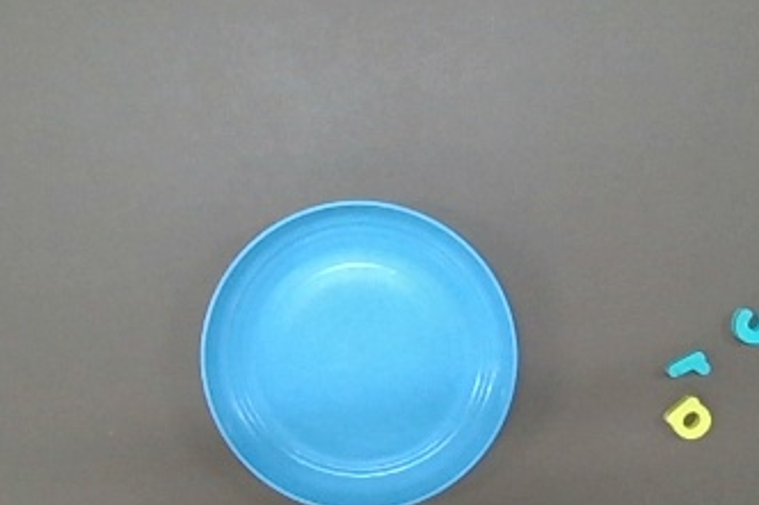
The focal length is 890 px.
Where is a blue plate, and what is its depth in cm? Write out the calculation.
Location: (360, 327)
Edge pixels: (202, 357), (515, 357)
Size in pixels = 515 - 202 = 313 px
Actual size: about 19.6 cm
Depth = focal length * actual size / size in pixels = 890 * 19.6 / 313 = 55.7 cm
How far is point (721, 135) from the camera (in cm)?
55.6
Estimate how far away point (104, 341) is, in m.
0.578
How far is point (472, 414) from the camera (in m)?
0.564
